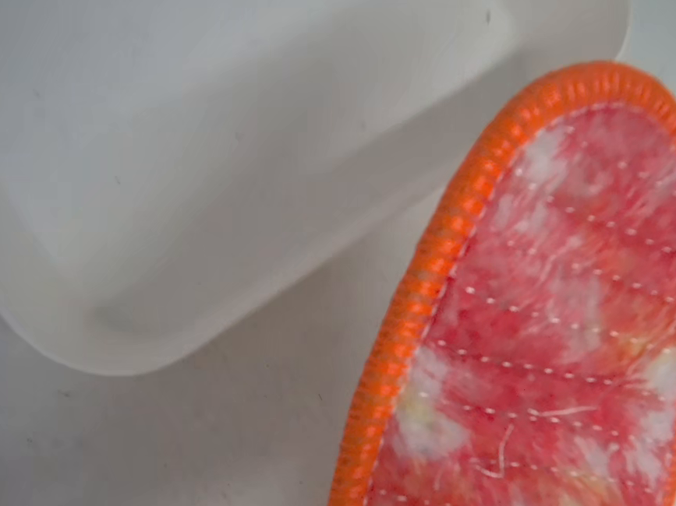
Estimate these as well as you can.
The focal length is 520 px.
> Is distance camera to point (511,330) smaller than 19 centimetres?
Yes
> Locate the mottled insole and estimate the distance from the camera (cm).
(532,383), 9.8 centimetres
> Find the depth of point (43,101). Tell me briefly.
Depth: 16.3 centimetres.
